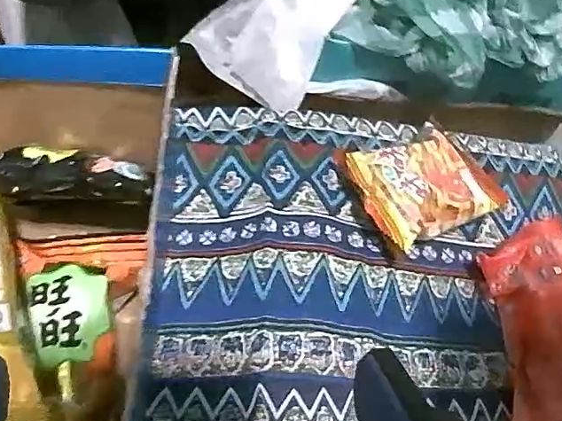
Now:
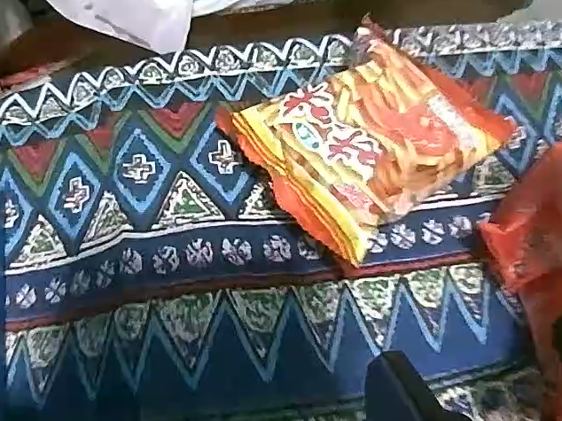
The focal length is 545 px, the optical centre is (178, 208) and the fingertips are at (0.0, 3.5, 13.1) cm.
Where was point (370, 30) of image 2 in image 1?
[433, 124]
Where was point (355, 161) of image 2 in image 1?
[413, 193]
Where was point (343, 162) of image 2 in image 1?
[407, 192]
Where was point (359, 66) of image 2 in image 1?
[425, 141]
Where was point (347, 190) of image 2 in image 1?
[406, 208]
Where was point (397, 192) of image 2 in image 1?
[432, 221]
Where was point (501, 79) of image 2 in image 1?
[507, 174]
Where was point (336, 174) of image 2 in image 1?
[402, 198]
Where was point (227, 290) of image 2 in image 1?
[325, 254]
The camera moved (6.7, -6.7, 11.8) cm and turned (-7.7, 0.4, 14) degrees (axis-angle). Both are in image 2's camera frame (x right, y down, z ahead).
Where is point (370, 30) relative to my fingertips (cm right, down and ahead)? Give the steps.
Same point in image 1: (433, 124)
Lens distortion: too large to triangulate
Depth by eye: about 20.9 cm
Right of the camera: about 8.0 cm
Down from the camera: about -7.4 cm
Offset = (right, down, depth) - fingertips = (8.0, -7.4, 20.9) - (0.0, 3.5, 13.1) = (8.0, -10.9, 7.8) cm
Between the fingers? no
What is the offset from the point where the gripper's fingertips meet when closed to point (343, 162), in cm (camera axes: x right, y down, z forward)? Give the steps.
Same point in image 1: (407, 192)
Lens distortion: significant, but it mostly cancels in the depth
Corrected for the turn = (407, 192) rotated by (7.7, -0.4, -14) degrees = (387, 63)
Disparity in y = 63 - 162 = -99 px
Pixels from centre = 63 - 208 = -145 px
Depth = (focal length * move down - pixels from centre * move ahead) / disparity = (545 * (-6.7) - (-145) * 11.8) / (-99) = (-3651.5 - (-1711)) / (-99) = -1940.5 / (-99) = 19.6 cm
Right of the camera: about 6.1 cm
Down from the camera: about -1.7 cm
Offset = (right, down, depth) - fingertips = (6.1, -1.7, 19.6) - (0.0, 3.5, 13.1) = (6.1, -5.2, 6.5) cm
Between the fingers? no
